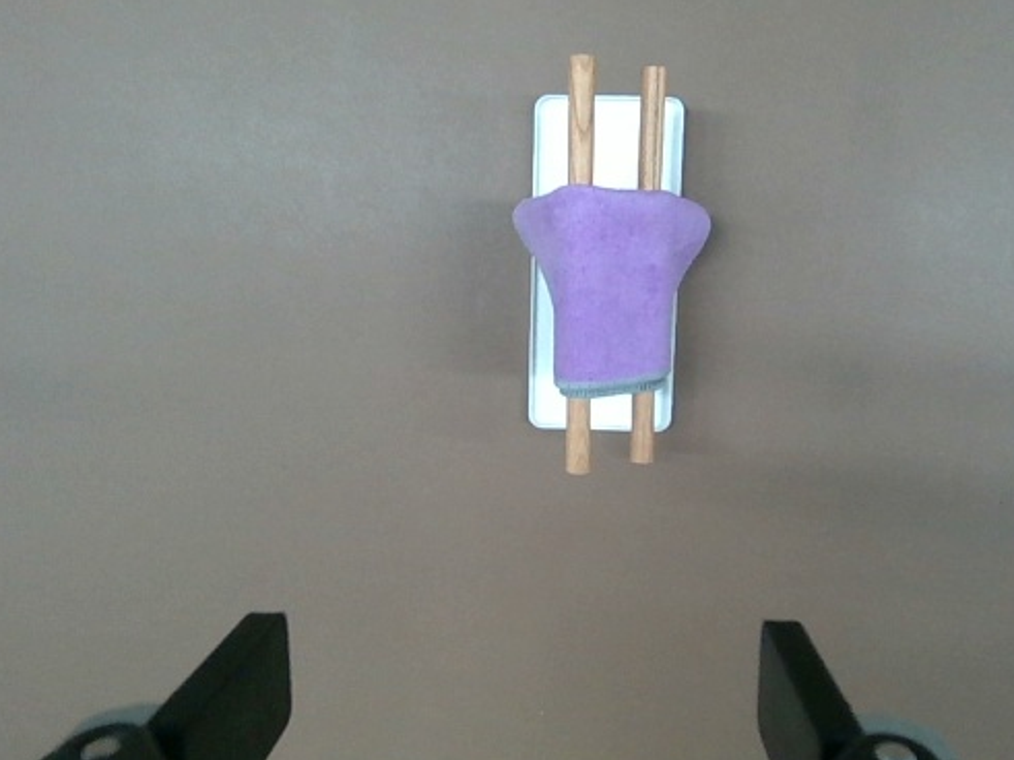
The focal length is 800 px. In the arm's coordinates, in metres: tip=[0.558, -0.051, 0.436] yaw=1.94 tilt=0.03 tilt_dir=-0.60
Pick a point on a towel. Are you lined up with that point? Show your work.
Towel: at (612, 283)
Going straight down, the gripper lands at: (573, 412)
Offset right in the picture ≈ 0.024 m
Offset up in the picture ≈ 0.076 m
Picture right, in the arm's axes = (cos(yaw), sin(yaw)) = (cos(1.94), sin(1.94)) = (-0.361, 0.933)
Picture up, in the arm's axes = (-sin(yaw), cos(yaw)) = (-0.933, -0.361)
Move = offset right × picture right + offset up × picture up = 0.024 × (-0.361, 0.933) + 0.076 × (-0.933, -0.361) = (-0.080, -0.005) m
New position = tip + move = (0.558, -0.051) + (-0.080, -0.005) = (0.478, -0.056) m
Length of the move = √((-0.080)² + (-0.005)²) = 0.080 m
Lined up (within 0.02 m)? 0.080 ≥ 0.02, so no
